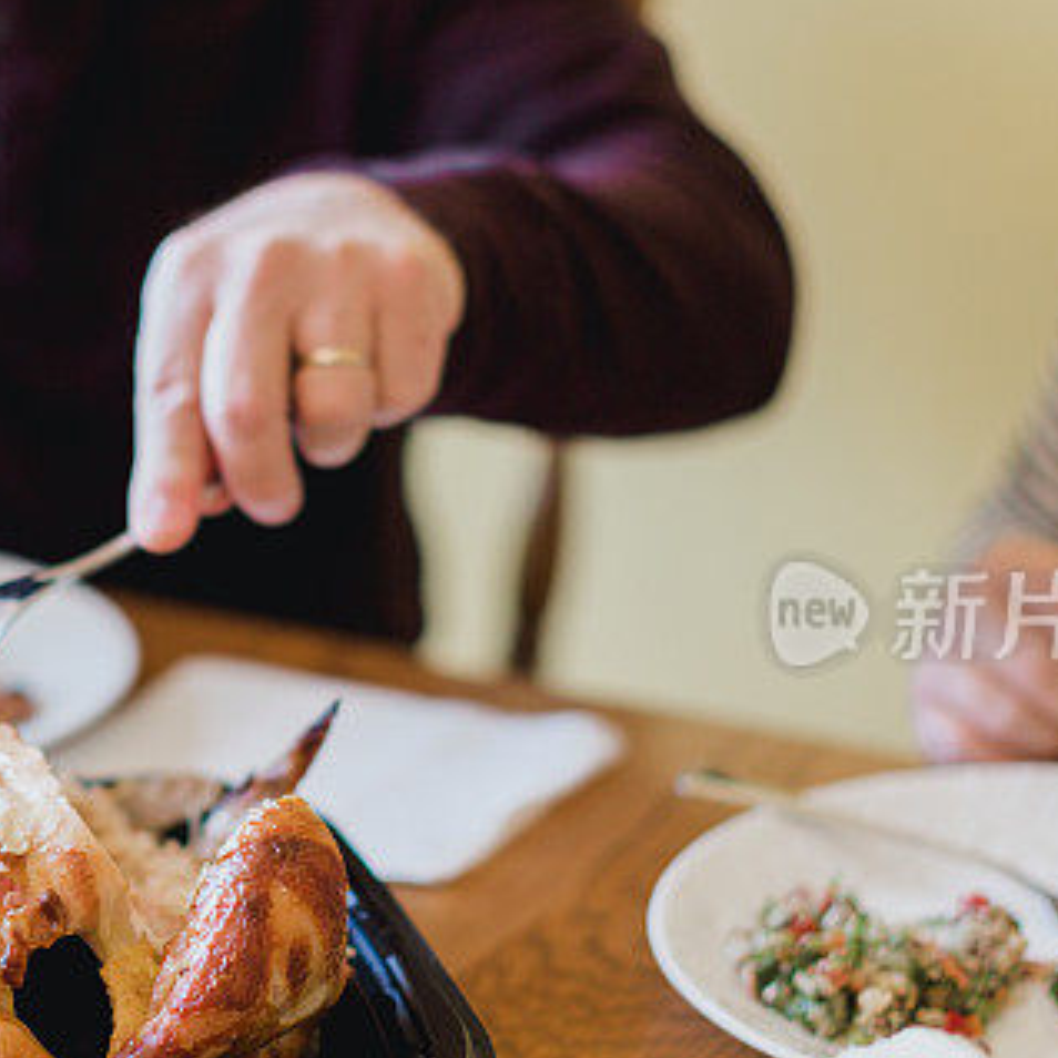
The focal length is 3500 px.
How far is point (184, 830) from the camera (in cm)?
102.8
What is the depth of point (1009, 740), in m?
1.216
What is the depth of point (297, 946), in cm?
90.9
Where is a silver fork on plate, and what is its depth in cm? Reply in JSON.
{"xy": [969, 856], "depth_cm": 110.9}
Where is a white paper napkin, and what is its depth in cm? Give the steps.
Position in the image: (370, 756)
Edge pixels: (71, 743), (610, 763)
Span in pixels = √((610 − 71)² + (763 − 743)²) = 539 px
Actual span ≈ 18.9 cm
Distance = focal length × actual span / span in pixels = 3500 × 18.9 / 539 = 122.7 cm
